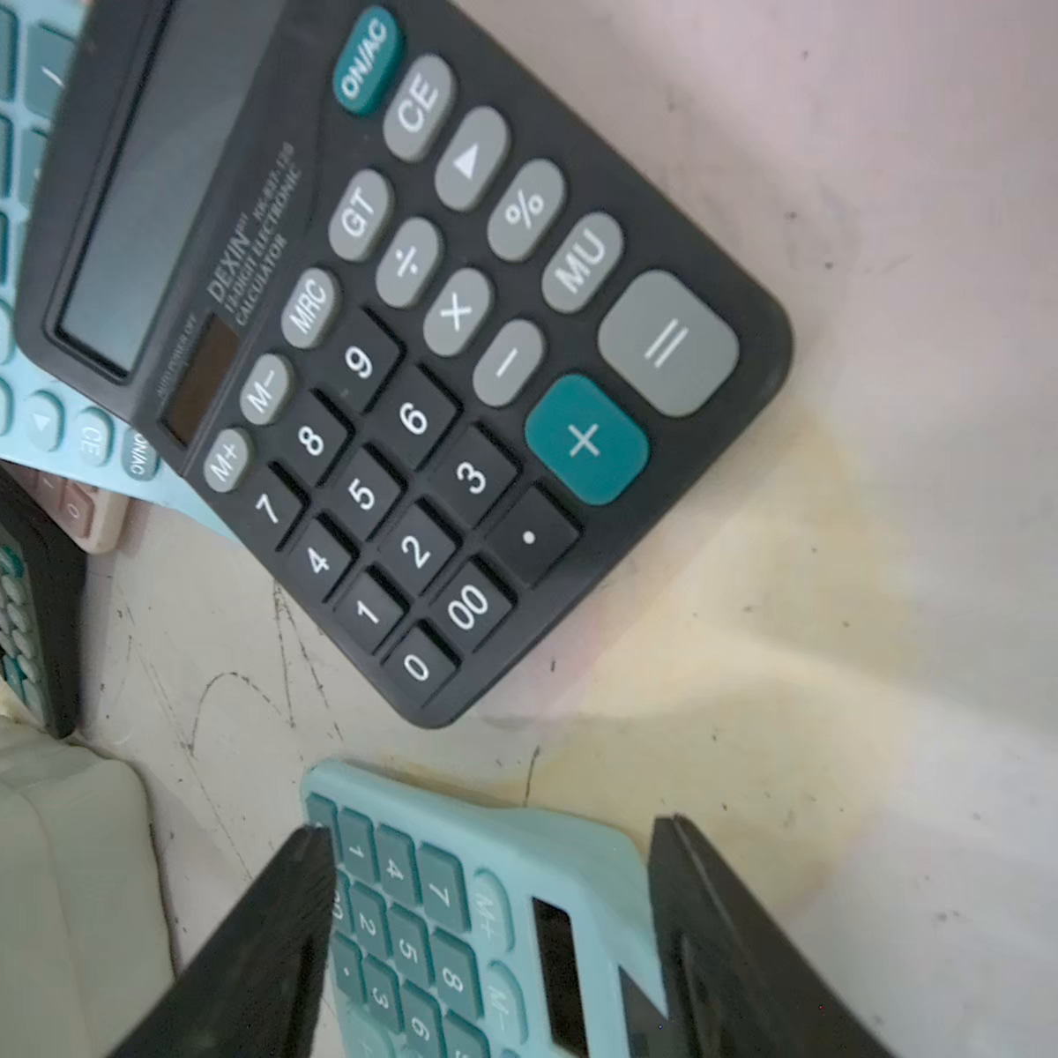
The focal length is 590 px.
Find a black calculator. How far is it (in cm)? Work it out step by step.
Location: (397, 310)
Edges: (178, 469), (546, 88)
Apparent size = sqrt((546 - 178)^2 + (469 - 88)^2) = 530 px
True size: about 12.0 cm
Distance = focal length * true size / apparent size = 590 * 12.0 / 530 = 13.4 cm
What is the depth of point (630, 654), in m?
0.135
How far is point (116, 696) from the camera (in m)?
0.276
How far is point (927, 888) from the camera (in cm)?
11.0
